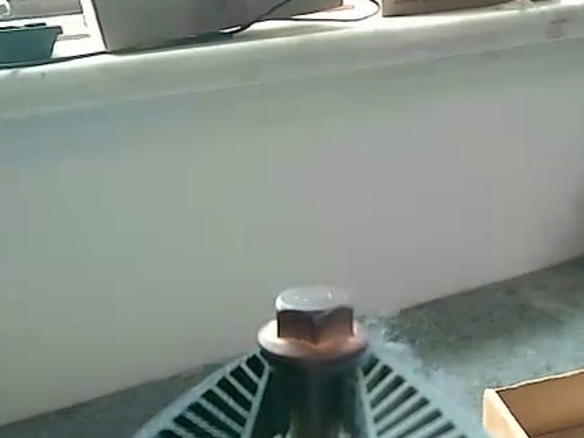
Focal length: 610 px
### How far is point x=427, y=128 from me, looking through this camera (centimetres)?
Depth: 54.7 centimetres.

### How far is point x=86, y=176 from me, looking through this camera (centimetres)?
Depth: 47.1 centimetres.

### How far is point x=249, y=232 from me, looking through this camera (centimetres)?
Depth: 52.4 centimetres.

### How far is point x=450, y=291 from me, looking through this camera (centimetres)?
Depth: 61.2 centimetres.

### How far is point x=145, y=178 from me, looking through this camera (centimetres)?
Depth: 48.4 centimetres.

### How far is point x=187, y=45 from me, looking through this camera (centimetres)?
Depth: 46.3 centimetres.

